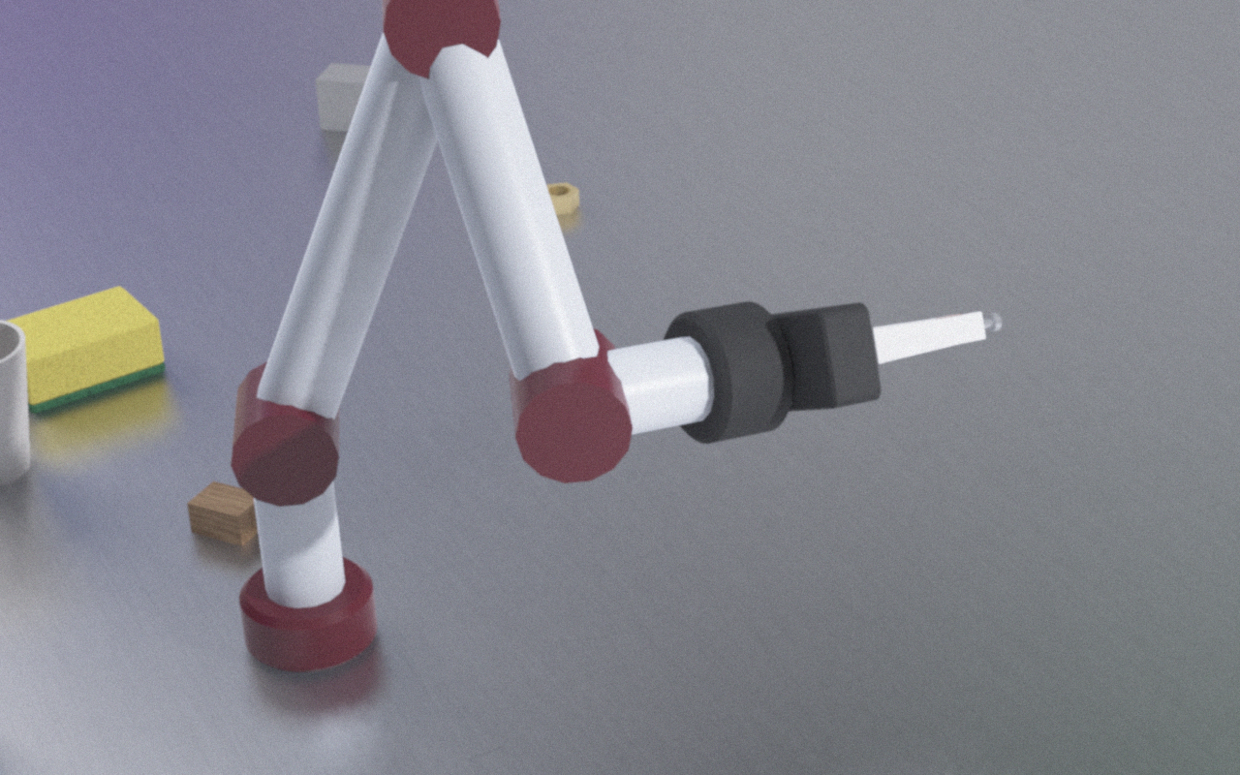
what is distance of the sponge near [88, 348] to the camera around 1.65 m
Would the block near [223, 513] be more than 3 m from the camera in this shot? no
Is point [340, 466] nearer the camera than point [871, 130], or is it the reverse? point [340, 466]
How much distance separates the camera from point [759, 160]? around 1.94 m
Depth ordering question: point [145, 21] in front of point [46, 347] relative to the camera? no
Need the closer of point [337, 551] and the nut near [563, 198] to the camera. point [337, 551]
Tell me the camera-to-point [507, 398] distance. around 1.64 m
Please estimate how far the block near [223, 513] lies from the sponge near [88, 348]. around 0.22 m
